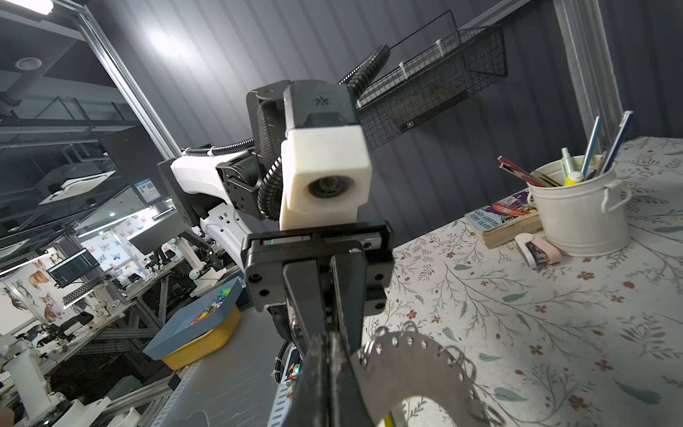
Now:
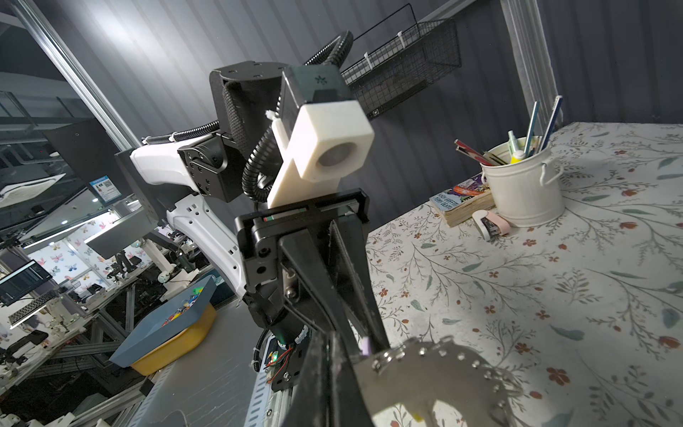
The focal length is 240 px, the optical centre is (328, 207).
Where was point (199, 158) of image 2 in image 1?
[236, 177]
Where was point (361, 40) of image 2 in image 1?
[396, 49]
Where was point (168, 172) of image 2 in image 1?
[204, 184]
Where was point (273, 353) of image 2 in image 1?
[295, 366]
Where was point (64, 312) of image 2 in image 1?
[108, 297]
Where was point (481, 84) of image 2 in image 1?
[528, 93]
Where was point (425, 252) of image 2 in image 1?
[459, 274]
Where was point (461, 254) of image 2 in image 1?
[501, 280]
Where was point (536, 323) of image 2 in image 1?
[595, 374]
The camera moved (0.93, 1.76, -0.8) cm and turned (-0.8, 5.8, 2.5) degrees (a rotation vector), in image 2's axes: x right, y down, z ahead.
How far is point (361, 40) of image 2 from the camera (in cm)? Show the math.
Same point in image 1: (396, 49)
Lens distortion: small, but non-square pixels can throw off triangulation
Estimated depth ~ 59.9 cm
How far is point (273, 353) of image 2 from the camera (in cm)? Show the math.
Same point in image 1: (295, 366)
Lens distortion: small, but non-square pixels can throw off triangulation
Estimated depth ~ 46.8 cm
